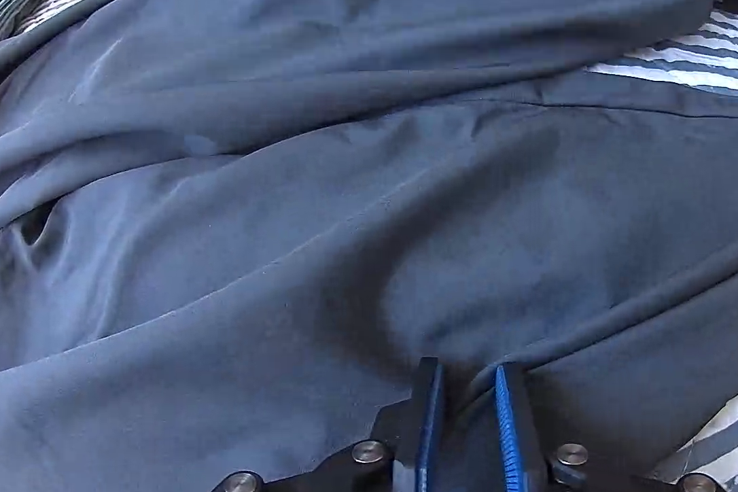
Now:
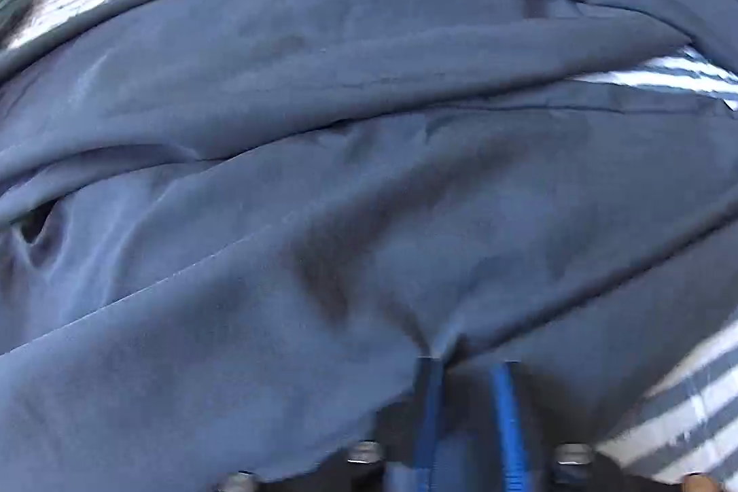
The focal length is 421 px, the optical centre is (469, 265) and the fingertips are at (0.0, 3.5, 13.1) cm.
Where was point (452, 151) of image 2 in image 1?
[500, 155]
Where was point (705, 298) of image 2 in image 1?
out of view
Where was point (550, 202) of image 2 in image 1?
[609, 214]
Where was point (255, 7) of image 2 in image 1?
out of view
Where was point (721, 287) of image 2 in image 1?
out of view
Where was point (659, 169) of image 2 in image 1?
[718, 185]
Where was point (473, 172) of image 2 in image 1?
[524, 180]
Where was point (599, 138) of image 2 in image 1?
[660, 144]
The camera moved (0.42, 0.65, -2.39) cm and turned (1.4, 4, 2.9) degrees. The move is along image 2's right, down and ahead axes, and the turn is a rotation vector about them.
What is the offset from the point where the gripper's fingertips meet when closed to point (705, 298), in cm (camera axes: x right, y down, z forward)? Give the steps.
In image 1: out of view, so can't triangulate
Depth: about 16.4 cm
Right of the camera: about 10.4 cm
Down from the camera: about 1.5 cm
From the fingertips = (right, down, depth) - fingertips = (10.4, 1.5, 16.4) - (0.0, 3.5, 13.1) = (10.4, -2.0, 3.3) cm
Between the fingers? no
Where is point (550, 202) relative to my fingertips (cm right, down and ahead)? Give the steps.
In image 1: (609, 214)
Lens distortion: too large to triangulate
Depth: about 16.9 cm
Right of the camera = (x - centre x) * depth / focal length = (550 - 469) * 16.9 / 421 = 3.3 cm
Down from the camera = (y - centre y) * depth / focal length = (202 - 265) * 16.9 / 421 = -2.5 cm
From the fingertips = (right, down, depth) - fingertips = (3.3, -2.5, 16.9) - (0.0, 3.5, 13.1) = (3.3, -6.0, 3.8) cm
Between the fingers? no
